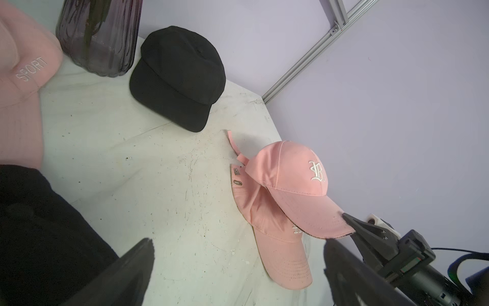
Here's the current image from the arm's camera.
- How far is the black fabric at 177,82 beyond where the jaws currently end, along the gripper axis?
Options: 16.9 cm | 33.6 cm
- 33.6 cm
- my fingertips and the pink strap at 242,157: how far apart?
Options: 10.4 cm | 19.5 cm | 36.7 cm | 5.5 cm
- 36.7 cm
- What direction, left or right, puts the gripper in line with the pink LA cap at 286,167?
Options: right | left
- right
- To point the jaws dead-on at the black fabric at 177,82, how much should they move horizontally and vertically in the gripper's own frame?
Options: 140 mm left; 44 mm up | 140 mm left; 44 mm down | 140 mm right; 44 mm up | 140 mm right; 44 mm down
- 140 mm left; 44 mm up
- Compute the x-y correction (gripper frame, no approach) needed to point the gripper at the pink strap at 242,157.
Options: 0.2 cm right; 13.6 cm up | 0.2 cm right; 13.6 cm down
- 0.2 cm right; 13.6 cm down
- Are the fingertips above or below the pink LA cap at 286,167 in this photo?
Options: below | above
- below
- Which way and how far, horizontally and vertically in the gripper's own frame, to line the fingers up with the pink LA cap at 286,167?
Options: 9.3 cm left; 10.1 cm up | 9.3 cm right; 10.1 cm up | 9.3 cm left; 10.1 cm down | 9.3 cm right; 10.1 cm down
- 9.3 cm right; 10.1 cm down
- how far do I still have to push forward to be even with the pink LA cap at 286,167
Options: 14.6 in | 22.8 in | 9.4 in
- 9.4 in
